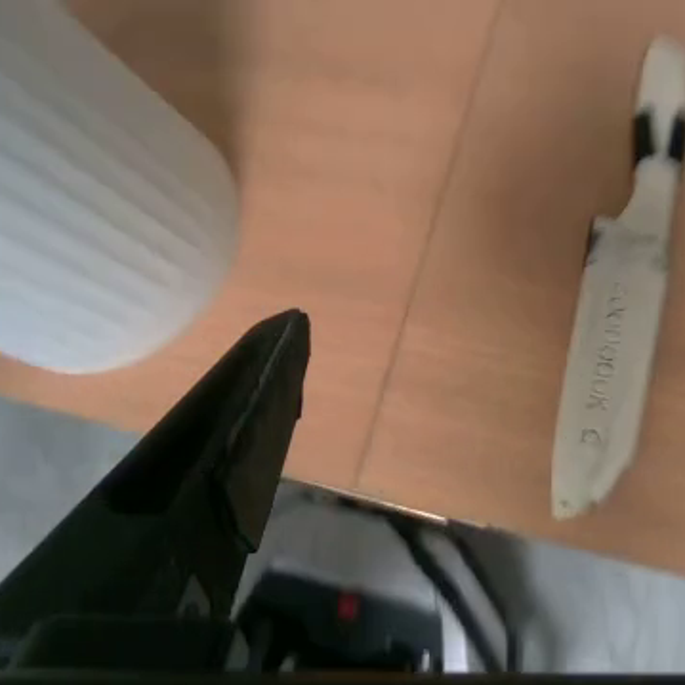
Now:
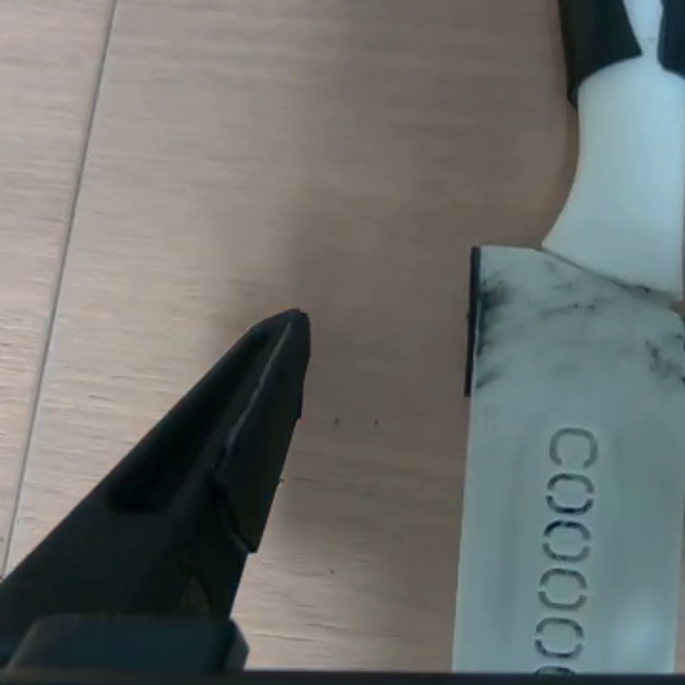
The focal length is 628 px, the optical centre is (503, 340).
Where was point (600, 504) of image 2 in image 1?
[632, 304]
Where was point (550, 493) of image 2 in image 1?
[614, 297]
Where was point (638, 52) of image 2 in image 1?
[668, 146]
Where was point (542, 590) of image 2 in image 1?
[607, 331]
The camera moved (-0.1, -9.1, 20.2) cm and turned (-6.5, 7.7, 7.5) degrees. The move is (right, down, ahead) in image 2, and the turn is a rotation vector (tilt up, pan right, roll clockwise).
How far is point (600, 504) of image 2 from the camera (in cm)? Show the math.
Match in image 1: (632, 304)
Lens distortion: small
Without the rotation = (632, 304) rotated by (6.5, -7.7, -7.5) degrees = (537, 222)
Disparity in y = 222 - 504 = -282 px
Pixels from centre = 222 - 340 = -118 px
Depth = (focal length * move down - pixels from centre * move ahead) / disparity = (628 * (-9.1) - (-118) * 20.2) / (-282) = (-5714.8 - (-2383.6)) / (-282) = -3331.2 / (-282) = 11.8 cm
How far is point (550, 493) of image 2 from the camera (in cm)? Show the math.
Match in image 1: (614, 297)
Lens distortion: small
Without the rotation = (614, 297) rotated by (6.5, -7.7, -7.5) degrees = (518, 217)
Disparity in y = 217 - 493 = -276 px
Pixels from centre = 217 - 340 = -123 px
Depth = (focal length * move down - pixels from centre * move ahead) / disparity = (628 * (-9.1) - (-123) * 20.2) / (-276) = (-5714.8 - (-2484.6)) / (-276) = -3230.2 / (-276) = 11.7 cm
